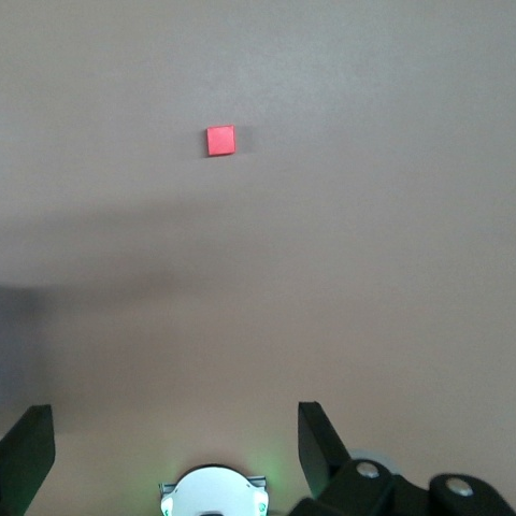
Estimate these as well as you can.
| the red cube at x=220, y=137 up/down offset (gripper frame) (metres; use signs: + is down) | -0.173 |
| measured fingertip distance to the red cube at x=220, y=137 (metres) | 0.433 |
